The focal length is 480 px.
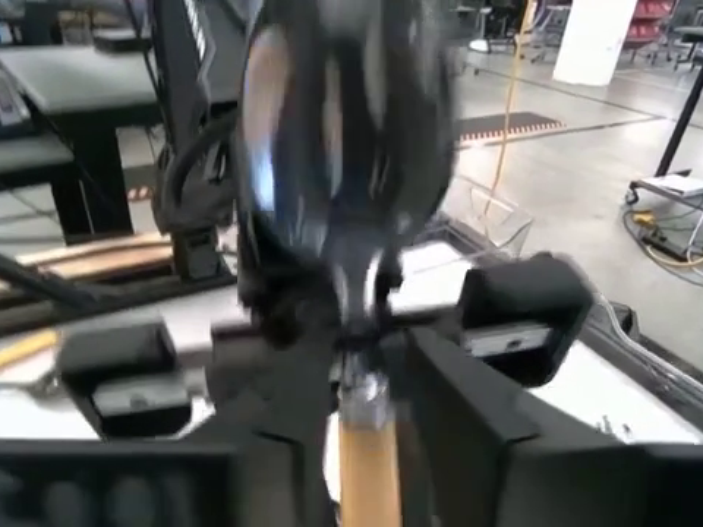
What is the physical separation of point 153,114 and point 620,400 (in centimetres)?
76.0

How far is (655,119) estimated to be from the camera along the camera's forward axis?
4.291 meters

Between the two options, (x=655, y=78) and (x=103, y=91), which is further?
(x=655, y=78)

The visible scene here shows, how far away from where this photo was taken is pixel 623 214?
2.813 m

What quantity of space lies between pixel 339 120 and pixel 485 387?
0.061 meters

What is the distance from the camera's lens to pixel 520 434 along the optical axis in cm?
6.2

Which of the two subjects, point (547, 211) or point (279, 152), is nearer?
point (279, 152)

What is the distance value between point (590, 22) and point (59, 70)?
486.2cm

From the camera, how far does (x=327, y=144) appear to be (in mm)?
102

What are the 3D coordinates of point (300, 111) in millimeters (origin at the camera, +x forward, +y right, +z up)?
(100, -11, 32)

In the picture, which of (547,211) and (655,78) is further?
(655,78)

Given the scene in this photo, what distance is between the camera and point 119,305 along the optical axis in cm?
52.3

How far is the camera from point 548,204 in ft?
9.425

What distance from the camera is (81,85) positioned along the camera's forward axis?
29.93 inches

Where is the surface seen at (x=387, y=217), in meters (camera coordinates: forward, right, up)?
(0.108, 0.008, 0.010)

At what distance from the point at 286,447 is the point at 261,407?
0.41 inches

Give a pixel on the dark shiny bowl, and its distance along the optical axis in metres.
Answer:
(341,147), 0.102 metres

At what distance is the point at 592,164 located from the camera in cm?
348.4
